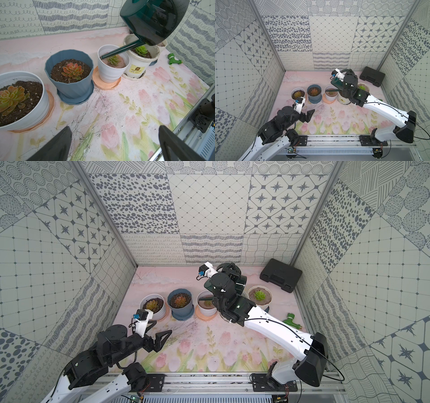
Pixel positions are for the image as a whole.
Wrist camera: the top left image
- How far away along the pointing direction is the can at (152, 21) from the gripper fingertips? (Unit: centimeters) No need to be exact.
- Looks like 21 centimeters.
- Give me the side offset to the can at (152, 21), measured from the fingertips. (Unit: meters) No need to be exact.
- For the can at (152, 21): 0.10 meters right.
